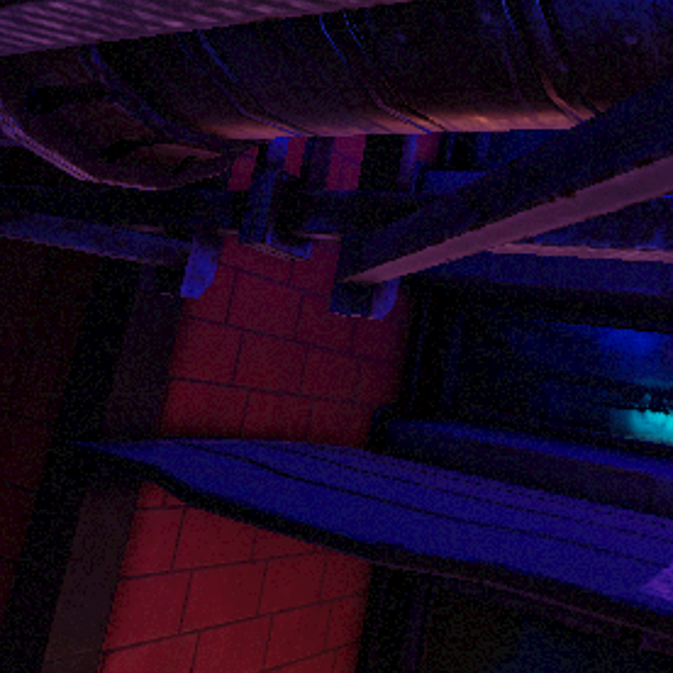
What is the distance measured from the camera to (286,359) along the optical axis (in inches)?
308

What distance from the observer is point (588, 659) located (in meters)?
8.43

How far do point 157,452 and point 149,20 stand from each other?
183 inches

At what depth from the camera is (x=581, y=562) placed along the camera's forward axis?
419 cm

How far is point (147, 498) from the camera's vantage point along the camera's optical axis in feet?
21.7

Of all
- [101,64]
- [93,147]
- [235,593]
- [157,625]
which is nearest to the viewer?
[101,64]

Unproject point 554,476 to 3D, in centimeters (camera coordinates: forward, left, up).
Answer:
(810, -221, -132)

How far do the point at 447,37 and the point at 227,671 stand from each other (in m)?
7.08

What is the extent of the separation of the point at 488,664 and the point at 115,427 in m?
5.17

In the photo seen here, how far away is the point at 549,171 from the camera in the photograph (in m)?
1.48

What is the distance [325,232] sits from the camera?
3410mm

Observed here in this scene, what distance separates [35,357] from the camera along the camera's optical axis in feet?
22.4

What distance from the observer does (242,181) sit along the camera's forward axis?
6965 millimetres

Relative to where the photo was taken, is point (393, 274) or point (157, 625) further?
point (157, 625)

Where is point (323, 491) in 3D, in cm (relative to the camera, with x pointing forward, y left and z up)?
(519, 6, -90)

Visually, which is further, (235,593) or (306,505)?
(235,593)

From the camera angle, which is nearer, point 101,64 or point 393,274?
point 101,64

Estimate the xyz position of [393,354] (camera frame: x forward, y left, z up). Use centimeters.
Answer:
(947, -71, -14)

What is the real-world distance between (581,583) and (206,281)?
2.25 metres

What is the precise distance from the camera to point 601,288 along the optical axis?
26.3ft

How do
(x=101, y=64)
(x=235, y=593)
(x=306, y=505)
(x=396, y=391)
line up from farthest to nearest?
1. (x=396, y=391)
2. (x=235, y=593)
3. (x=306, y=505)
4. (x=101, y=64)

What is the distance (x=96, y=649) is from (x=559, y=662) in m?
4.74

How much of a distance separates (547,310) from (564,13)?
7629mm
